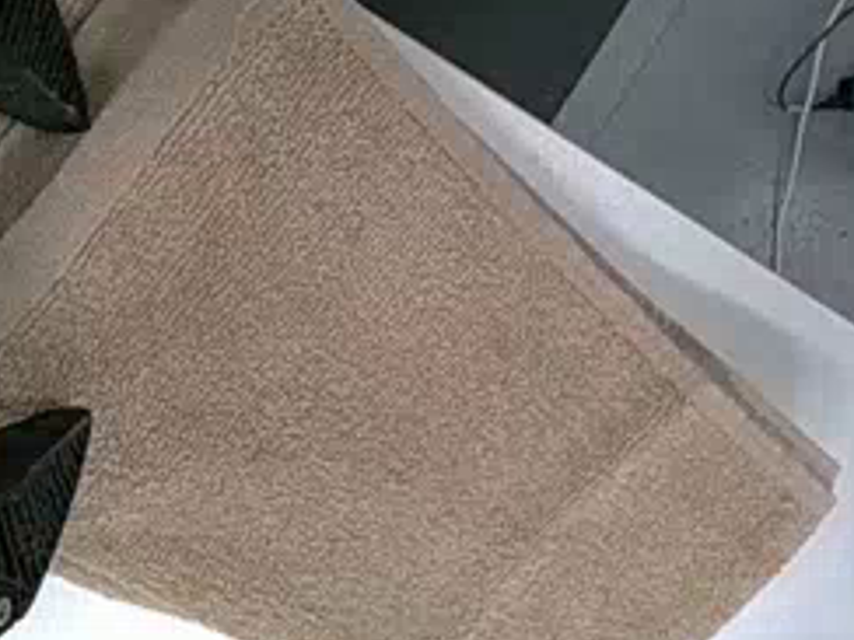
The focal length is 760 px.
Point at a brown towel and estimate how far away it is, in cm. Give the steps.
Location: (435, 480)
Edge pixels: (168, 611), (551, 218)
Apparent size = sqrt((551 - 168)**2 + (611 - 218)**2) = 549 px
Real size ~ 16.5 cm
Depth = focal length * real size / apparent size = 760 * 16.5 / 549 = 22.8 cm
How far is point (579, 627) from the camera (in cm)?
28.7
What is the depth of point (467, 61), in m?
0.706
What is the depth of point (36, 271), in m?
0.183
